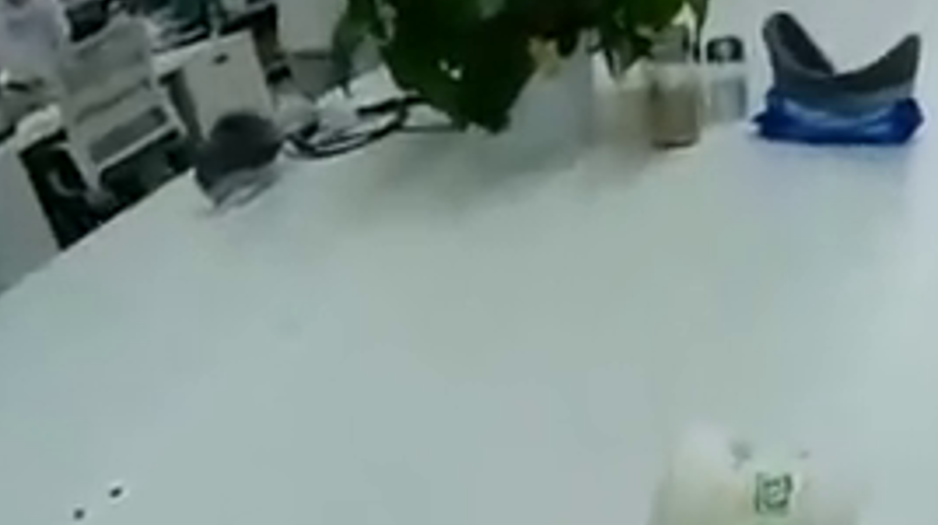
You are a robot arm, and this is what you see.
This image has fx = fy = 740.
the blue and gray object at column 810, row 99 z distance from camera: 28.1 inches.
